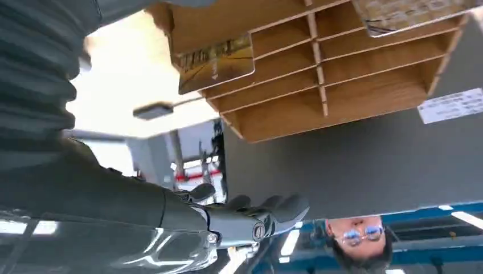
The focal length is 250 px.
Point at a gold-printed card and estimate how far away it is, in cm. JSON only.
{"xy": [216, 63], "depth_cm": 16.7}
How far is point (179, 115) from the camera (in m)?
0.629
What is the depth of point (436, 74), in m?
0.214
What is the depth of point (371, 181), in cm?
29.7
